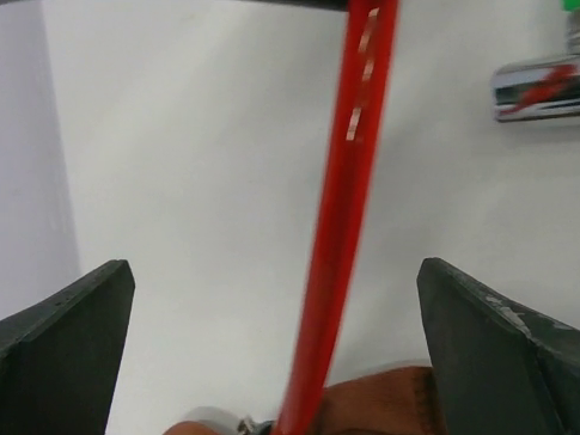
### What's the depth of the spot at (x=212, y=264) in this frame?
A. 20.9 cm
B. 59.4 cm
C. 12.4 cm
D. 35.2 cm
D. 35.2 cm

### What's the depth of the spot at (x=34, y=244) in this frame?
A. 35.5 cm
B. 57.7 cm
B. 57.7 cm

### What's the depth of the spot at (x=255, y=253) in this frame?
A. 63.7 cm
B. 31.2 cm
B. 31.2 cm

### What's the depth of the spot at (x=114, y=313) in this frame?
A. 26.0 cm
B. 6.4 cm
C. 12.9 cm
C. 12.9 cm

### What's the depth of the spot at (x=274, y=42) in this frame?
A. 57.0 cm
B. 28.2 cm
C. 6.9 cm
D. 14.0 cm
B. 28.2 cm

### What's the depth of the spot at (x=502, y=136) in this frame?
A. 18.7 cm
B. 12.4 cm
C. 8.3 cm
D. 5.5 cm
A. 18.7 cm

